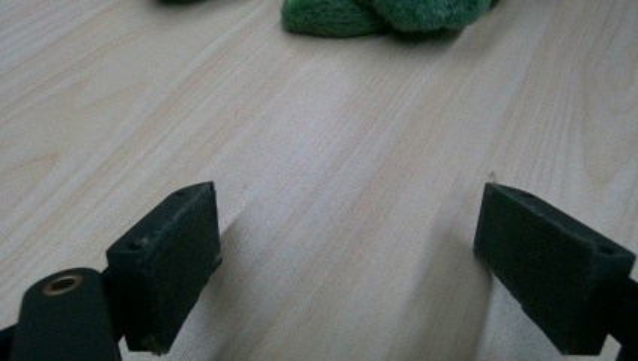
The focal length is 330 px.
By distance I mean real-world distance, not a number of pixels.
If I drew a straight line from point (241, 27) to point (422, 236), how long would it be?

About 123 mm

Which is closest to the camera between point (197, 306) and point (545, 97)?

Point (197, 306)

Compute the norm of the vector from point (608, 211) to point (545, 97).

About 51 mm

is point (608, 211) more distant from the lens than point (241, 27)
(yes/no)

No

Which is more close to camera, point (543, 235) or point (91, 20)?

Point (543, 235)

